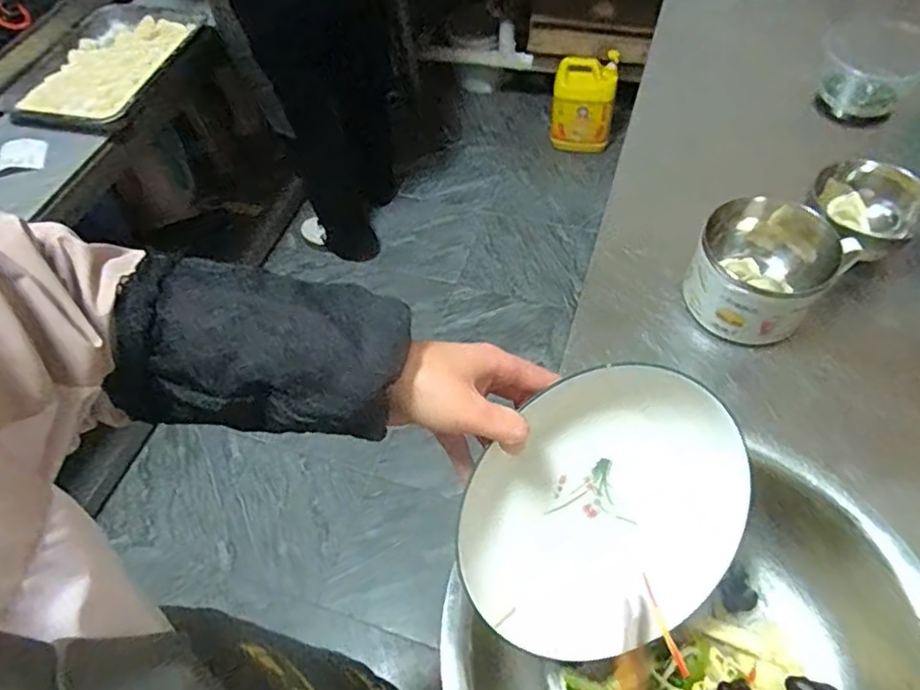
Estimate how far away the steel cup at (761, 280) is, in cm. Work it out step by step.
Edges: (815, 210), (706, 330)
Real size ≈ 17.5 cm
Size in the image = sqrt((815 - 706)^2 + (330 - 210)^2) = 162 px
Focal length ≈ 620 px
Distance from the camera = focal length * real size / size in the image = 620 * 17.5 / 162 = 67.0 cm
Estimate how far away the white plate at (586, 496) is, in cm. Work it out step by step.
Edges: (604, 366), (604, 660)
Real size ≈ 19.5 cm
Size in the image = 660 - 366 = 294 px
Distance from the camera = focal length * real size / size in the image = 620 * 19.5 / 294 = 41.1 cm
